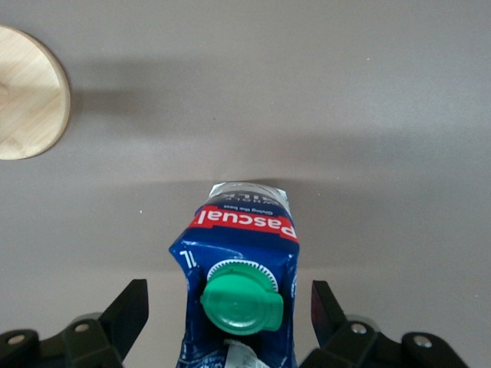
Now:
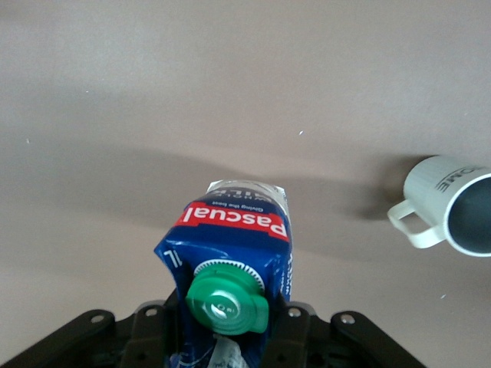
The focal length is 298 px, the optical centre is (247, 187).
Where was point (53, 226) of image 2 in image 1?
hidden
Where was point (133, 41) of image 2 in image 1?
[372, 133]
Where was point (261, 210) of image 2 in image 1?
moved
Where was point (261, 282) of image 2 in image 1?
moved
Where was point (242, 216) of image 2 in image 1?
moved
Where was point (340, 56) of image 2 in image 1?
out of view
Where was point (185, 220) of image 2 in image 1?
moved
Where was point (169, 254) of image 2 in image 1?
moved
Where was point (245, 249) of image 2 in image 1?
moved
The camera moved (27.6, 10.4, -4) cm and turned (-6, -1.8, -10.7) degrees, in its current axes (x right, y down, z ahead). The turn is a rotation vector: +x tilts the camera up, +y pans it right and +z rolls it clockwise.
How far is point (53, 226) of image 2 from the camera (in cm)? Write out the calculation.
In image 1: hidden, so can't triangulate
Estimated depth: about 40.6 cm
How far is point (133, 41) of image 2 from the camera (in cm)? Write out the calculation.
In image 1: (372, 133)
Lens distortion: small
With the camera's turn undone = (372, 133) rotated by (6, 1.8, 10.7) degrees = (397, 125)
Parallax in x = 397 - 133 = 264 px
Pixels from centre = 397 - 247 = 150 px
Depth = (focal length * move right - pixels from centre * move ahead) / parallax = (298 * 27.6 - 150 * (-4)) / 264 = (8224.8 - (-600)) / 264 = 8824.8 / 264 = 33.4 cm
